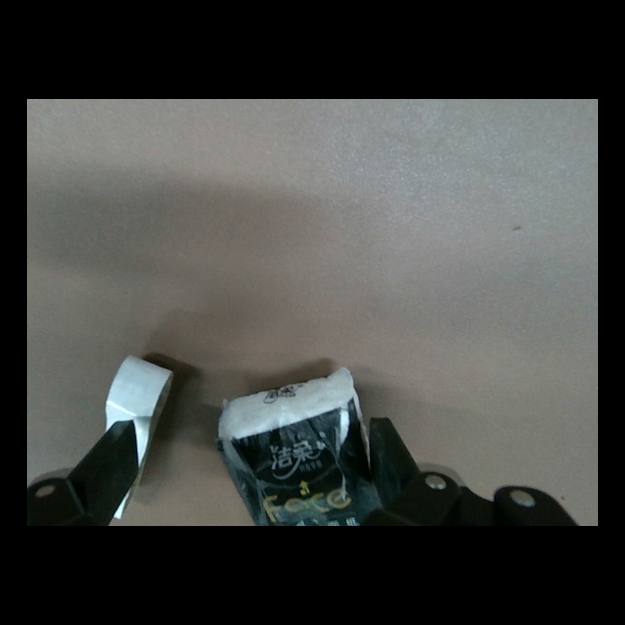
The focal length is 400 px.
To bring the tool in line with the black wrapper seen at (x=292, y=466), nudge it right.
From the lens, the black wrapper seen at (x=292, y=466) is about 13.6 centimetres away.
